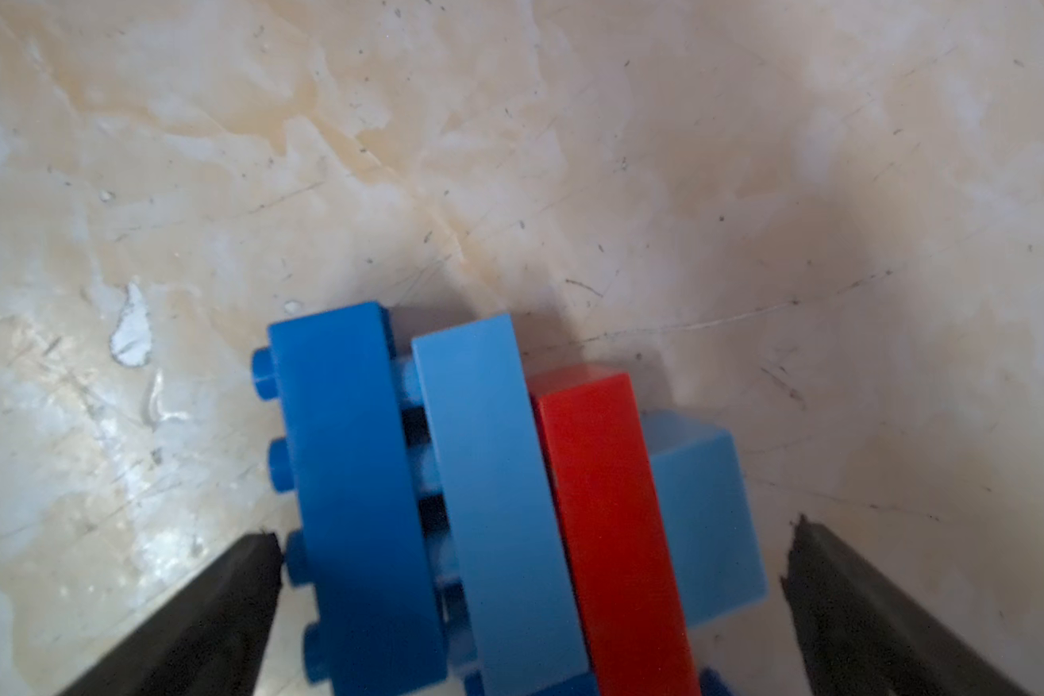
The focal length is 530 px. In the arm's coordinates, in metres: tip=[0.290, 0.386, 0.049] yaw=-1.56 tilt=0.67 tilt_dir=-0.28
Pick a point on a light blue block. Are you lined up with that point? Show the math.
Light blue block: pixel (485, 502)
Going straight down, the gripper lands at: (526, 569)
Gap right in the image: about -0.008 m
Gap up in the image: about 0.011 m
Image right, in the arm's axes = (cos(yaw), sin(yaw)) = (cos(-1.56), sin(-1.56)) = (0.011, -1.000)
Image up, in the arm's axes = (-sin(yaw), cos(yaw)) = (1.000, 0.011)
Move = gap right * image right + gap up * image up = -0.008 * (0.011, -1.000) + 0.011 * (1.000, 0.011) = (0.011, 0.008) m
Goal = tip + move = (0.290, 0.386) + (0.011, 0.008) = (0.301, 0.394) m
Length of the move = sqrt(0.011^2 + 0.008^2) = 0.014 m
Lined up (within 0.02 m)? 0.014 < 0.02, so yes
